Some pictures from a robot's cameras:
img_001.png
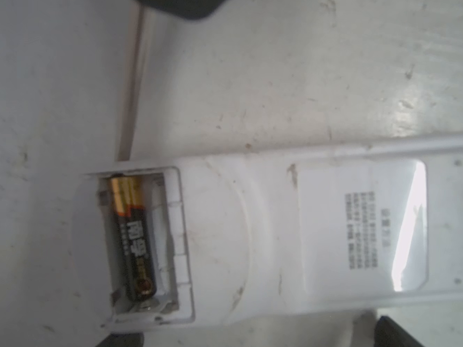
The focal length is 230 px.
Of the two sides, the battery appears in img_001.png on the left.
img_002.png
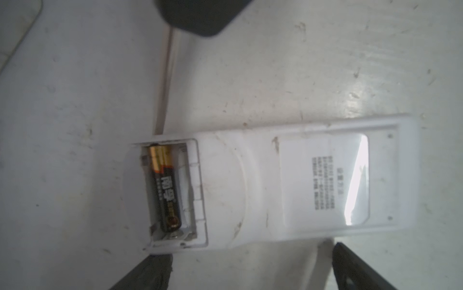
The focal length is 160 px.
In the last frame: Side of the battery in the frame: left.
